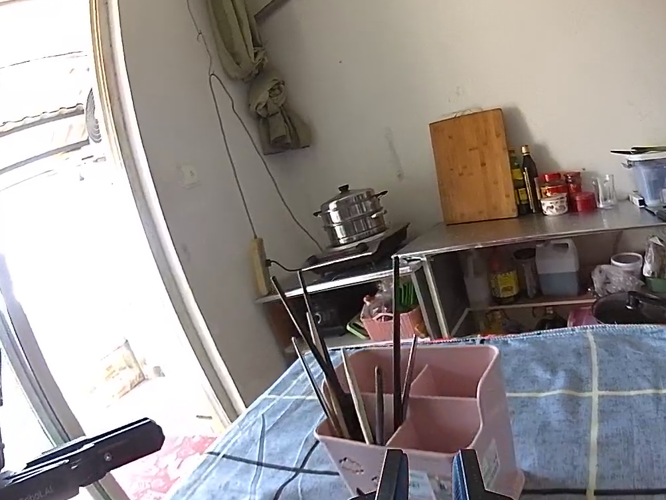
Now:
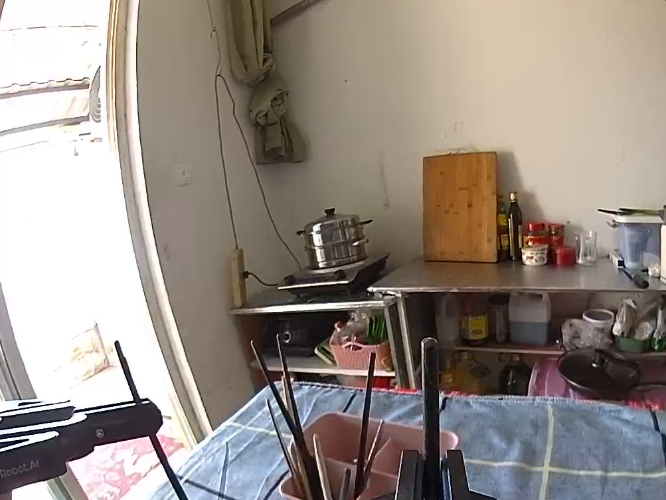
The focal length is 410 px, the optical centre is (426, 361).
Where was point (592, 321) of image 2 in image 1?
[621, 265]
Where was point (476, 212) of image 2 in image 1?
[490, 170]
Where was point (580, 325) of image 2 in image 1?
[609, 270]
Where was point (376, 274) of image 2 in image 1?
[399, 244]
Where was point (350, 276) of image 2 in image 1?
[372, 247]
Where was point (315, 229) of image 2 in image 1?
[331, 206]
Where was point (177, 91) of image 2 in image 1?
[173, 95]
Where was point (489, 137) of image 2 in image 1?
[493, 96]
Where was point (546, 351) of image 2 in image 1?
[579, 300]
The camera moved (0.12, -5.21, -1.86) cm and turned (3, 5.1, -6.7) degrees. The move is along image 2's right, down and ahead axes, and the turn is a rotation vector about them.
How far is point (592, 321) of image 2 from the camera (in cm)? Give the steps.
In image 1: (621, 265)
Lens distortion: too large to triangulate
Depth ≈ 145.8 cm
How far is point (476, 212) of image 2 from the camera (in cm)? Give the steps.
In image 1: (490, 170)
Lens distortion: too large to triangulate
Depth ≈ 150.7 cm
